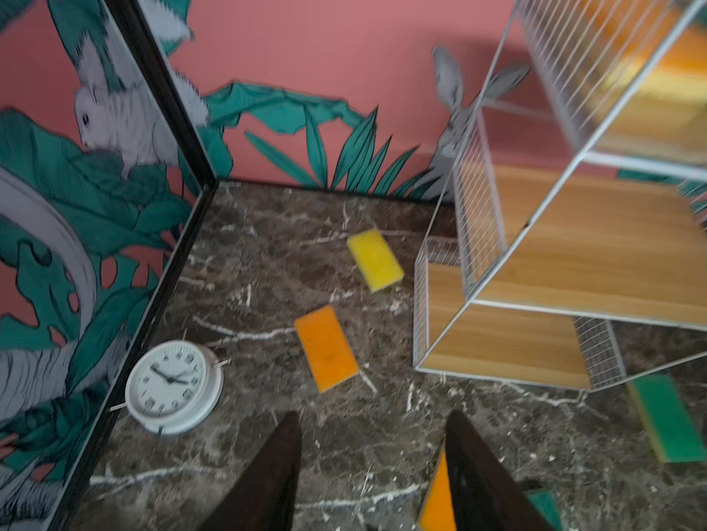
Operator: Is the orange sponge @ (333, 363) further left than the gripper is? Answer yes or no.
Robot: yes
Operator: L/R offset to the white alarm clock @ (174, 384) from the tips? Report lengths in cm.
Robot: left: 27.3 centimetres
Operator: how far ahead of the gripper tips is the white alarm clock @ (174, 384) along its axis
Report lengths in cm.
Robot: 23.2 centimetres
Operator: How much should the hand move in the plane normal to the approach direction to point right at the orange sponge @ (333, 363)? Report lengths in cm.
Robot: left: 6.0 centimetres, down: 26.2 centimetres
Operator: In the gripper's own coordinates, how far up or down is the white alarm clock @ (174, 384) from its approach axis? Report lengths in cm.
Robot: down: 24.5 centimetres
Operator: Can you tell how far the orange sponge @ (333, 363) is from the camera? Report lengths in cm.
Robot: 46.7 centimetres
